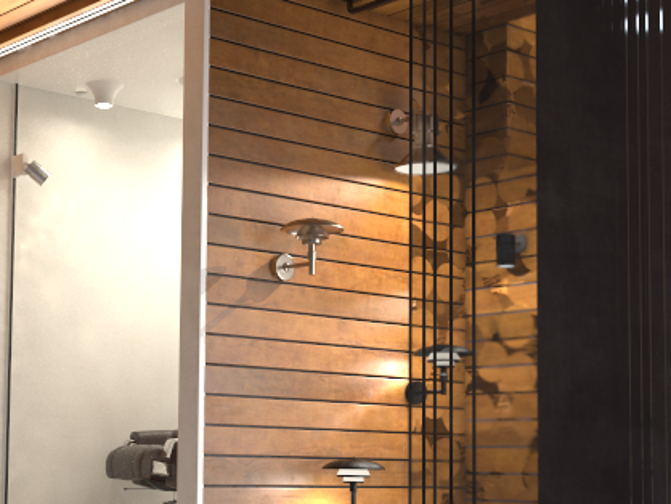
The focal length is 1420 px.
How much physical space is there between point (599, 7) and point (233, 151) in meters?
2.53

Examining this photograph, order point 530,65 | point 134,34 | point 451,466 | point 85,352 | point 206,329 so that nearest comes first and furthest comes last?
1. point 451,466
2. point 530,65
3. point 206,329
4. point 134,34
5. point 85,352

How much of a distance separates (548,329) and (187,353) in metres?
2.63

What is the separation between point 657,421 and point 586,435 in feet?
1.12

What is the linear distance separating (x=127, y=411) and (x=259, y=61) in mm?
2506

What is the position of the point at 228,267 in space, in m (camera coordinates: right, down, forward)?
(-0.48, 0.07, 6.37)

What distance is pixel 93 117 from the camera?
324 inches

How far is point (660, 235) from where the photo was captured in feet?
14.3

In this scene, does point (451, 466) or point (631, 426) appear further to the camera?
point (631, 426)

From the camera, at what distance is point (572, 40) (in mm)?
4156

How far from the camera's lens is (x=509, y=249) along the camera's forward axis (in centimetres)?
387

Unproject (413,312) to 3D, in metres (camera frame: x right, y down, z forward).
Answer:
(0.21, 0.17, 3.91)

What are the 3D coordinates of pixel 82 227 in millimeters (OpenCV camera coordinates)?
(-1447, -146, 8081)

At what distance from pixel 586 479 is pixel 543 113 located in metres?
1.02

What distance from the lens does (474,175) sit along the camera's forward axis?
381cm

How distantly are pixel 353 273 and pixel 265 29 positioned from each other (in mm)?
1231

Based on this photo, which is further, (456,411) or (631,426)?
(631,426)

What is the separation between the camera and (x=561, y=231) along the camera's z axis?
4.03 meters

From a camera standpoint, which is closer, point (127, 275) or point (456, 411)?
point (456, 411)

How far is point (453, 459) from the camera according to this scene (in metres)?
3.75

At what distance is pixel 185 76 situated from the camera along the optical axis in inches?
255

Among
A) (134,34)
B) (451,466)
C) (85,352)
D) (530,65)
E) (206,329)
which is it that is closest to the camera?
(451,466)

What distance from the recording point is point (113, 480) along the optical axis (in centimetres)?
804
